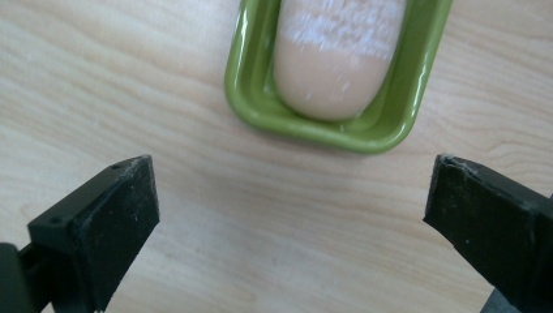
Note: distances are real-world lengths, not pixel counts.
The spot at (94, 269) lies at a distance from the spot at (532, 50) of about twenty-four centimetres.
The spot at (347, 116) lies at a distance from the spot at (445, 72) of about eight centimetres.
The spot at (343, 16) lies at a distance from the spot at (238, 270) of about sixteen centimetres.
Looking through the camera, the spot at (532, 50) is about seventeen centimetres away.
